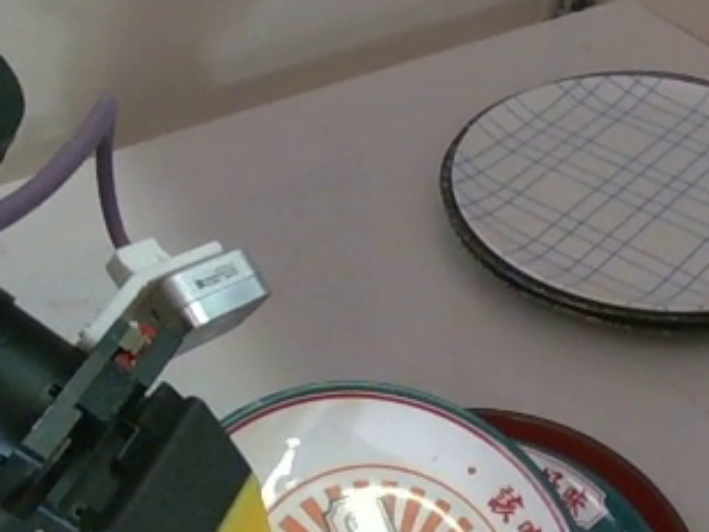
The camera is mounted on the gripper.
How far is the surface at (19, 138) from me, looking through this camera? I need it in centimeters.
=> 74.2 centimeters
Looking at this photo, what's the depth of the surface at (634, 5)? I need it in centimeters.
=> 85.4 centimeters
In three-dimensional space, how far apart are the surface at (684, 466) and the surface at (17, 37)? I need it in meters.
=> 0.555 meters
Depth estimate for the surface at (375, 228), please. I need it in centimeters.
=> 62.0 centimeters
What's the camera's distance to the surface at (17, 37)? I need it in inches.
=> 27.5 inches
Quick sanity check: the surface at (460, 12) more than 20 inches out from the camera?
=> yes
